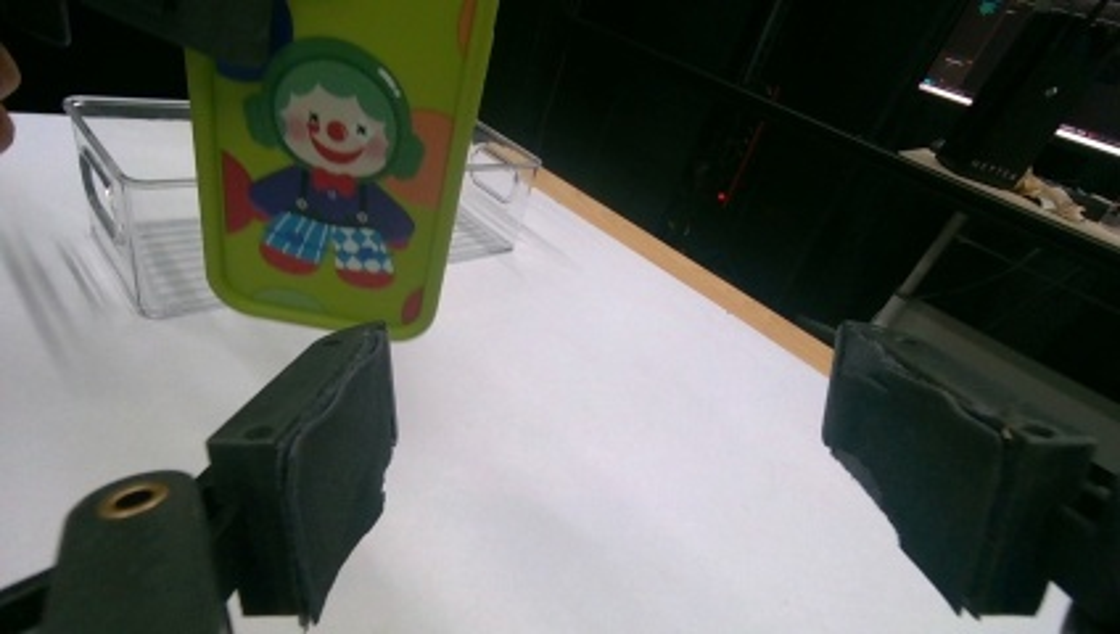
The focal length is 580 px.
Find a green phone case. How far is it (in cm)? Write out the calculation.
Position in the image: (331, 128)
Edge pixels: (199, 169), (463, 169)
Apparent size = 463 - 199 = 264 px
Actual size: about 7.4 cm
Depth = focal length * actual size / apparent size = 580 * 7.4 / 264 = 16.3 cm
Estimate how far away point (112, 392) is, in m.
0.239
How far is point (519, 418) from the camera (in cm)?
29.9
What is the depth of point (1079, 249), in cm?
87.0
